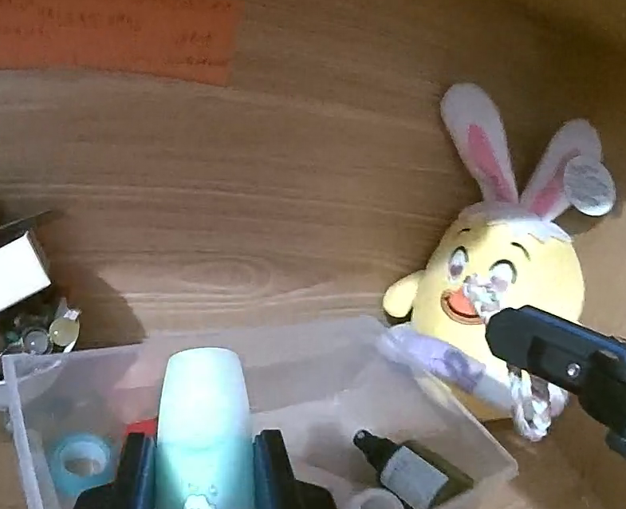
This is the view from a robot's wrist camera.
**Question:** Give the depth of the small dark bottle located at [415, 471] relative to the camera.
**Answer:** 27.6 cm

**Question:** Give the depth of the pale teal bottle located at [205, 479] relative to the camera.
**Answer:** 10.1 cm

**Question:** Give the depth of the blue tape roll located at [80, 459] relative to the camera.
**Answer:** 23.9 cm

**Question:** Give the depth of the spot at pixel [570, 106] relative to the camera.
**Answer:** 41.9 cm

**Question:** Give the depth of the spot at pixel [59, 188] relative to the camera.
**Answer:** 29.8 cm

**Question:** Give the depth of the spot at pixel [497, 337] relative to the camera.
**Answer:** 17.1 cm

